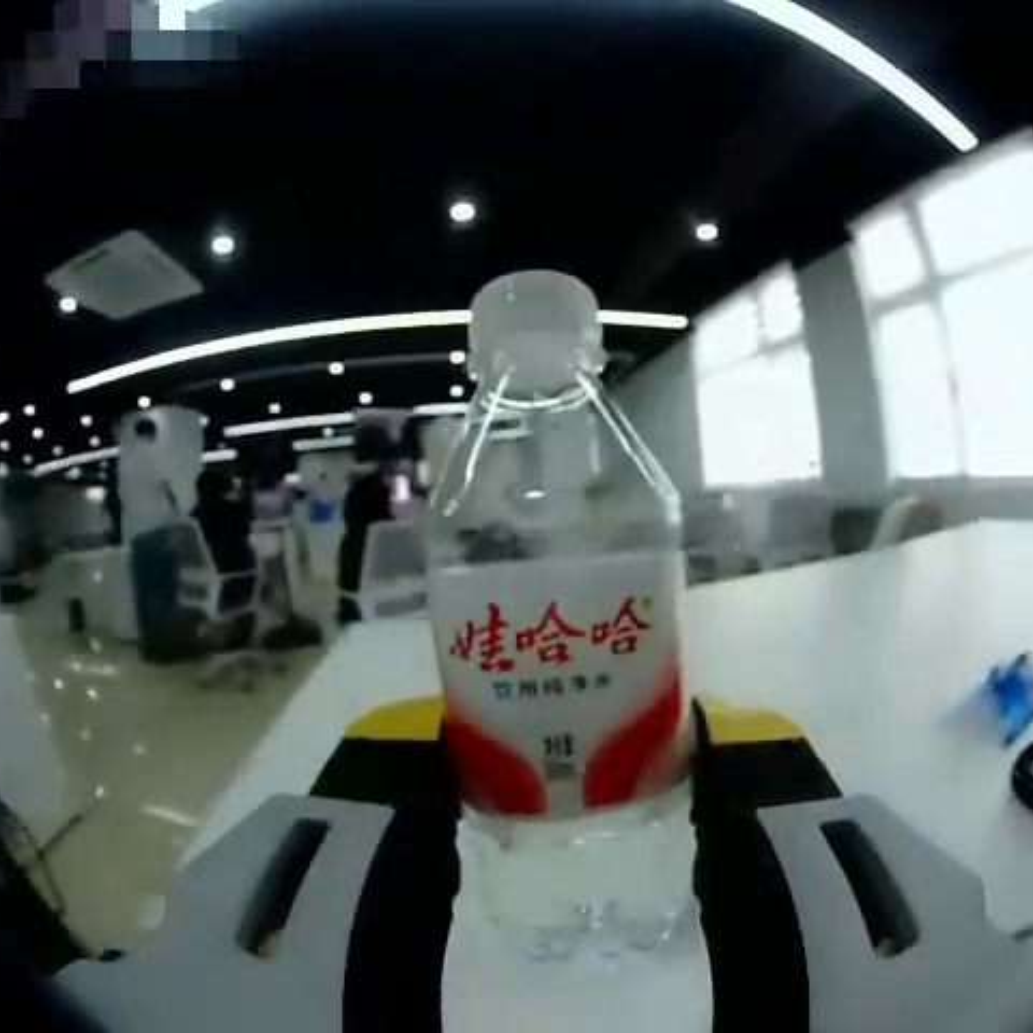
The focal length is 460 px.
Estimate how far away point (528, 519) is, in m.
0.080
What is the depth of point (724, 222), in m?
2.899
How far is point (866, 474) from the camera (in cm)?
253.6
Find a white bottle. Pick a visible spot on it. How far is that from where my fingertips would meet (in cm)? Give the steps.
Where the fingertips would meet: pixel (558, 681), depth ~ 12.4 cm
White bottle: pixel (554, 536), depth ~ 7.9 cm
Ahead = object depth - fingertip depth = 7.9 - 12.4 = -4.5 cm
Right of the fingertips ~ 0.0 cm
Down from the fingertips ~ -4.5 cm
Distance = sqrt(ahead**2 + right**2 + down**2) = sqrt((-4.5)**2 + 0.0**2 + (-4.5)**2) = 6.4 cm
